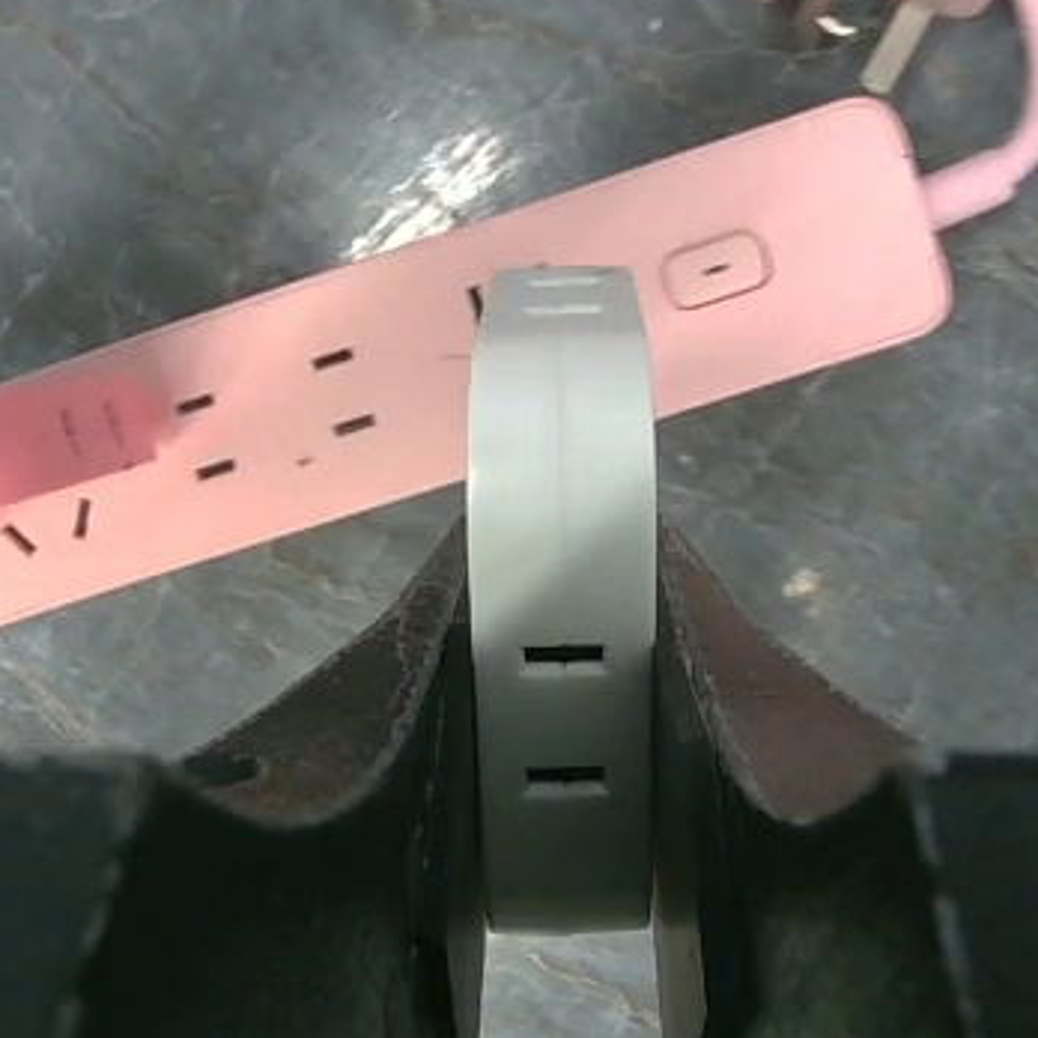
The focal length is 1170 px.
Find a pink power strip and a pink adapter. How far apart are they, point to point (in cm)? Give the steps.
Pink power strip: at (779, 249), depth ≈ 20.5 cm
Pink adapter: at (281, 413), depth ≈ 21.5 cm
Gap in the image plane ≈ 9.4 cm
Depth gap = 21.5 - 20.5 = 1.0 cm
Distance = √(gap in the image plane² + depth gap²) = √(9.4² + 1.0²) = 9.5 cm
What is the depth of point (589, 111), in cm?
23.5
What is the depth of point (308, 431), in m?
0.214
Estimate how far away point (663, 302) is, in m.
0.207
